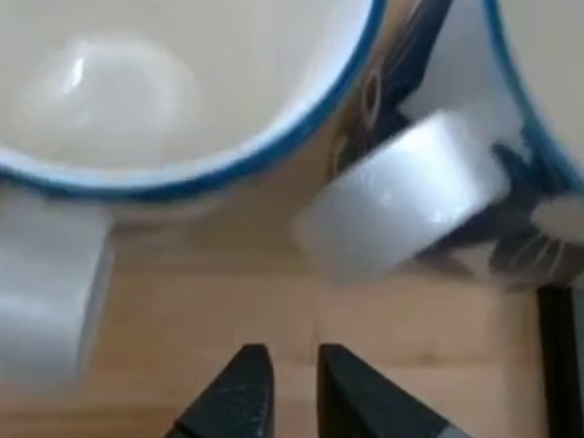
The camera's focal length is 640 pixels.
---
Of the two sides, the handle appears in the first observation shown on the right.
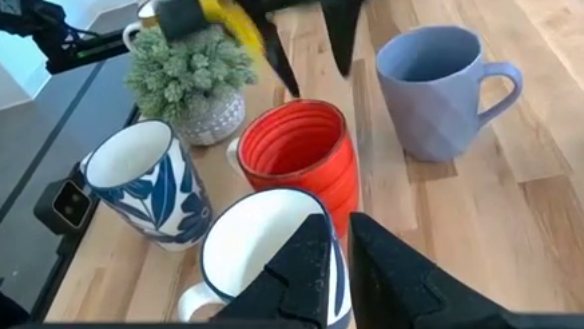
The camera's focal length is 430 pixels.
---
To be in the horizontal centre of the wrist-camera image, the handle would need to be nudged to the right.
